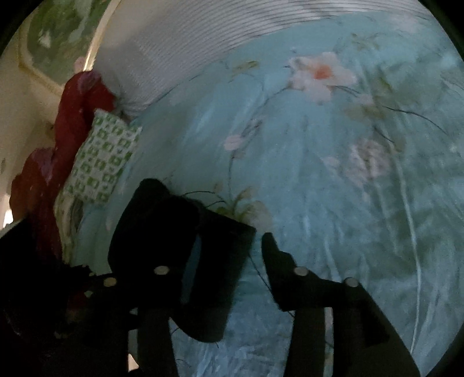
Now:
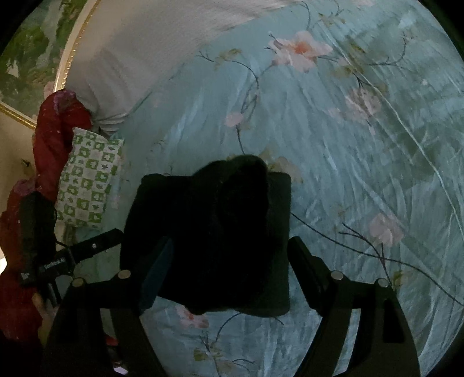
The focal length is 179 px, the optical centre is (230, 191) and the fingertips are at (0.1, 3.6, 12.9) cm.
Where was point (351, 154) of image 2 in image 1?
[331, 220]
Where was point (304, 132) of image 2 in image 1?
[291, 178]
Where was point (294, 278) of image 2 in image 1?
[236, 315]
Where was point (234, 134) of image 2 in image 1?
[227, 161]
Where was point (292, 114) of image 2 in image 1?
[287, 154]
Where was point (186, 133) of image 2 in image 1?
[190, 143]
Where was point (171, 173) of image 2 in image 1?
[169, 179]
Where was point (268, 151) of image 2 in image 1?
[250, 191]
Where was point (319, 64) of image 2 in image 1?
[336, 97]
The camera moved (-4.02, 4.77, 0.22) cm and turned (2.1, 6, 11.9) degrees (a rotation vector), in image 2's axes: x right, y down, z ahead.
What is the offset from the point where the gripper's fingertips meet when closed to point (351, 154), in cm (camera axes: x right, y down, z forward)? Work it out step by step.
Same point in image 1: (331, 220)
Lens distortion: too large to triangulate
Depth ~ 13.7 cm
Right of the camera ~ 11.4 cm
Down from the camera ~ -3.5 cm
From the fingertips = (right, down, depth) - fingertips = (11.4, -3.5, 13.7) - (0.1, 3.6, 12.9) = (11.3, -7.1, 0.8) cm
Between the fingers? no
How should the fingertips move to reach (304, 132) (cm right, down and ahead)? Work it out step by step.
Same point in image 1: (291, 178)
Lens distortion: too large to triangulate
Depth ~ 17.3 cm
Right of the camera ~ 7.9 cm
Down from the camera ~ -6.4 cm
From the fingertips = (right, down, depth) - fingertips = (7.9, -6.4, 17.3) - (0.1, 3.6, 12.9) = (7.8, -10.0, 4.4) cm
Between the fingers? no
